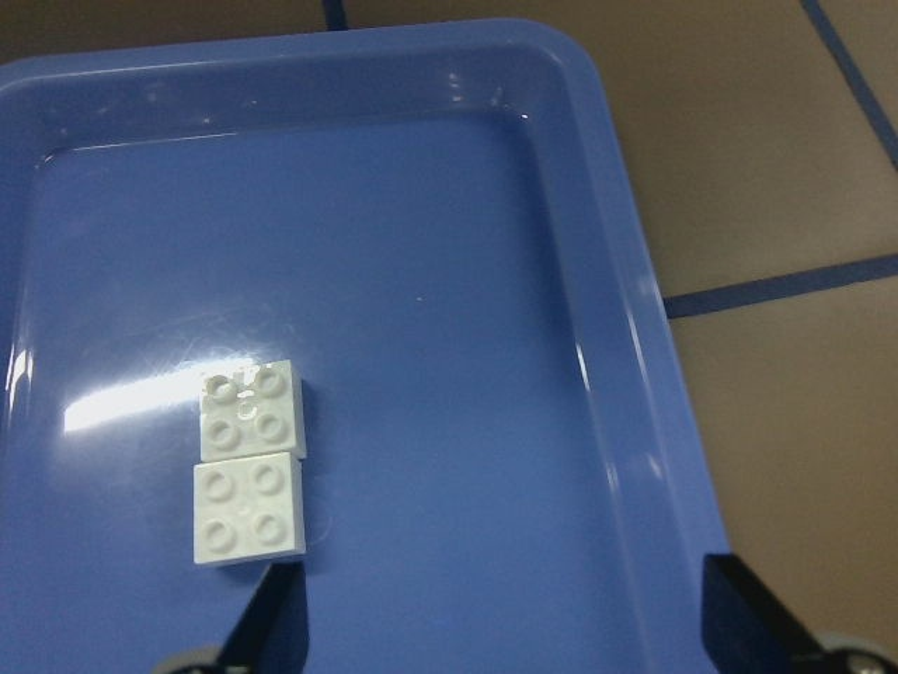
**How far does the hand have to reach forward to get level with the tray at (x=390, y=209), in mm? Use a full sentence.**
In the gripper's forward direction, the gap from the tips to the tray at (x=390, y=209) measures 129 mm.

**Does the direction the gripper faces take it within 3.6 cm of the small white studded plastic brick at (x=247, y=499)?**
No.

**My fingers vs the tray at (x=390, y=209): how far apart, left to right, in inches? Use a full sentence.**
The sideways correction needed to align the end effector with the tray at (x=390, y=209) is 1.5 in to the left.

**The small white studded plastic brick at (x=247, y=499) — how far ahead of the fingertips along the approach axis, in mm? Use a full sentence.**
The along-axis distance from the fingertips to the small white studded plastic brick at (x=247, y=499) works out to 57 mm.

